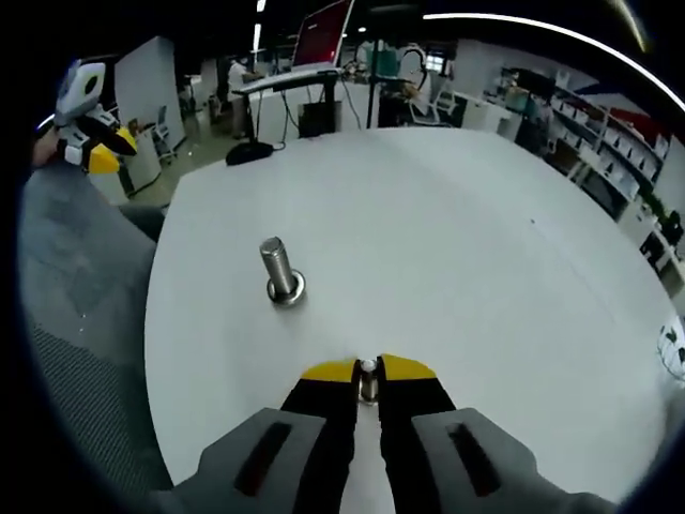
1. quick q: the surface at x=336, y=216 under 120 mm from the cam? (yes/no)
No.
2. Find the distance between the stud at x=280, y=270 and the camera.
~168 mm.
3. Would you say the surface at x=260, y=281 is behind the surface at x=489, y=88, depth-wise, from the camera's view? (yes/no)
No.
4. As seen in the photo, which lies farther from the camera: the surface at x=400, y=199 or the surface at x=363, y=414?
The surface at x=400, y=199.
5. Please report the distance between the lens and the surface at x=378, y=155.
~438 mm.
